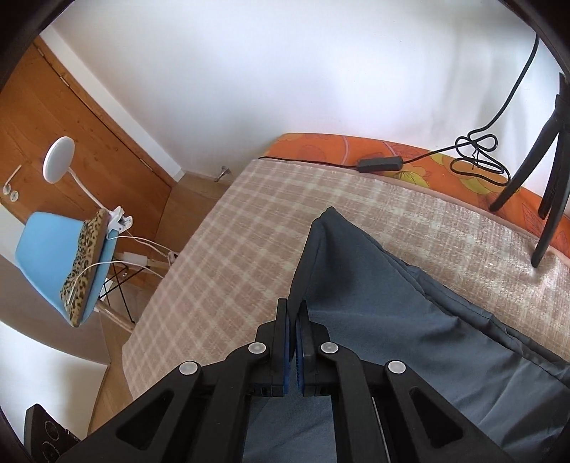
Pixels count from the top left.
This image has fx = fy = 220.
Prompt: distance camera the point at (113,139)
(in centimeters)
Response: 90.7 centimeters.

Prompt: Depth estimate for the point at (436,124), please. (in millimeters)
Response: 215 millimeters.

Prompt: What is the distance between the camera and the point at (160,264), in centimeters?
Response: 75.7 centimeters.

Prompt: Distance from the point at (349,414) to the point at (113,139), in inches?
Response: 60.9 inches.

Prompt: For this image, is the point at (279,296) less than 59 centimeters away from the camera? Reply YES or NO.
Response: YES.

